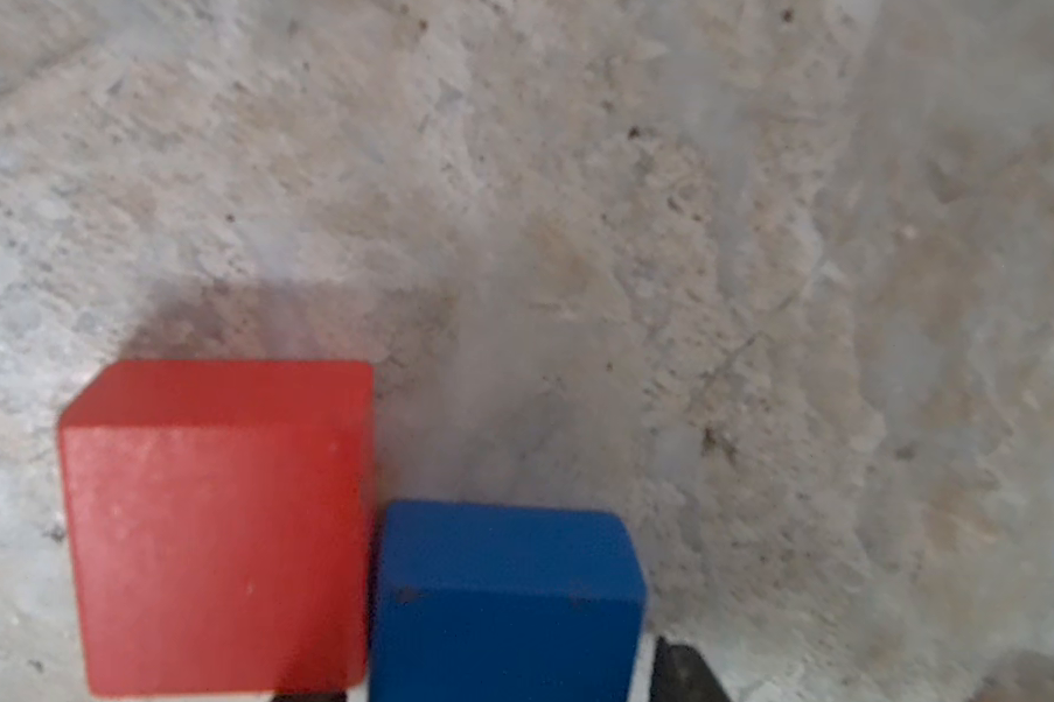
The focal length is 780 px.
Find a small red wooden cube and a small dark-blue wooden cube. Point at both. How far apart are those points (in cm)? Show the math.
Small red wooden cube: at (213, 457), depth: about 7.8 cm
Small dark-blue wooden cube: at (508, 592), depth: about 8.5 cm
Difference in the image plane: about 3.3 cm
Depth difference = 8.5 - 7.8 = 0.7 cm
Total distance = sqrt(difference in the image plane^2 + depth difference^2) = sqrt(3.3^2 + 0.7^2) = 3.4 cm
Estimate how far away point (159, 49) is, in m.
0.08
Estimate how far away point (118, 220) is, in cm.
8.5
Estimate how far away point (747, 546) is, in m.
0.10
